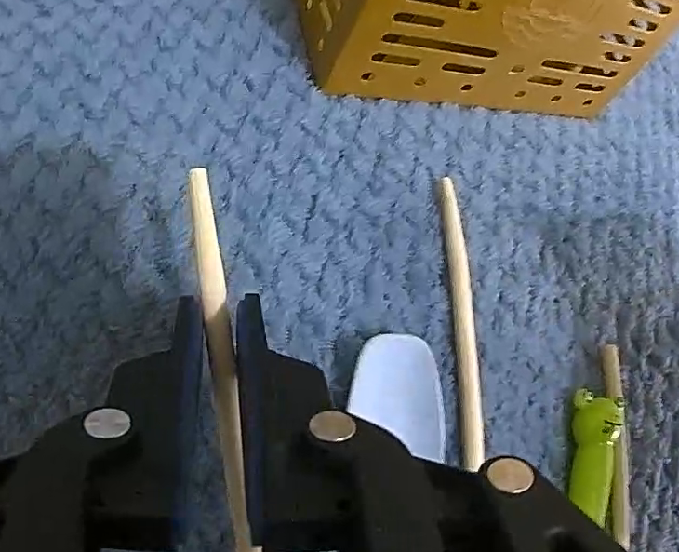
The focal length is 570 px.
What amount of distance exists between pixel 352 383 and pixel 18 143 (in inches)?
4.97

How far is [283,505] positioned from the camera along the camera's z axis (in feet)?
0.245

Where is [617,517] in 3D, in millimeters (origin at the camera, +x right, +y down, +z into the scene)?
(105, 91, 181)

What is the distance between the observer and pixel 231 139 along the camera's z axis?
0.612 ft

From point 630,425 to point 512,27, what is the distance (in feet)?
0.515

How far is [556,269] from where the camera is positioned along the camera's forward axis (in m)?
0.215

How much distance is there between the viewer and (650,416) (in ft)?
0.679

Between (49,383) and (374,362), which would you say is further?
(374,362)

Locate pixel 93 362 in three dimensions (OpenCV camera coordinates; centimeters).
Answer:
(-6.5, 2.5, 14.5)

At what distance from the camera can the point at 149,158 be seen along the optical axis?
173 mm

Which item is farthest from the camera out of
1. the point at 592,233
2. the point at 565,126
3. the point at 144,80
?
the point at 565,126

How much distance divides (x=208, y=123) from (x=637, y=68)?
19.6 cm

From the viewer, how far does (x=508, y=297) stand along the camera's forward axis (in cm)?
20.2

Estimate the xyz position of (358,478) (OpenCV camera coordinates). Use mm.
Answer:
(4, 28, 76)

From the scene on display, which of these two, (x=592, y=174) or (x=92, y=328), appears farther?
(x=592, y=174)

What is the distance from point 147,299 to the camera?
0.516ft

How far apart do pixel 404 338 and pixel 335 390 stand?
0.025 m

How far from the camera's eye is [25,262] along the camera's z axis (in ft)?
0.483

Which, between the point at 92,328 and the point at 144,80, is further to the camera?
the point at 144,80

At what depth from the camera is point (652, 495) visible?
0.194m

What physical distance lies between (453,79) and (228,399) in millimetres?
153

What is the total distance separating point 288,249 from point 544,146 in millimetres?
133

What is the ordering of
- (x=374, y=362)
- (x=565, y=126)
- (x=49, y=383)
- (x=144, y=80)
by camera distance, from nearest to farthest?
(x=49, y=383) < (x=374, y=362) < (x=144, y=80) < (x=565, y=126)
